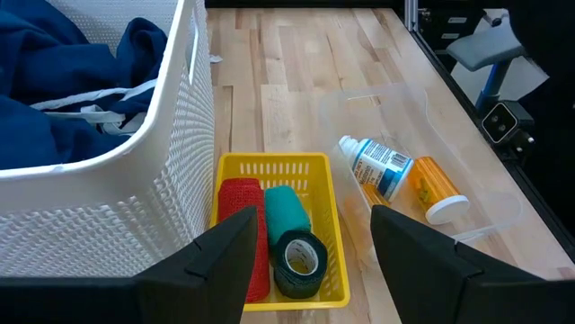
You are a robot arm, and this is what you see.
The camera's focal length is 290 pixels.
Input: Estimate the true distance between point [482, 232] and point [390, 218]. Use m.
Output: 0.306 meters.
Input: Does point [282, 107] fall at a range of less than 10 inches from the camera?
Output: Nope.
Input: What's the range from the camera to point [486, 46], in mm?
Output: 574 millimeters.
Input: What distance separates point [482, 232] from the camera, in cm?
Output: 32.6 centimeters.
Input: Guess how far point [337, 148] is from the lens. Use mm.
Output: 337 millimeters.
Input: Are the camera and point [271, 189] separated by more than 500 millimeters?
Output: Nope.
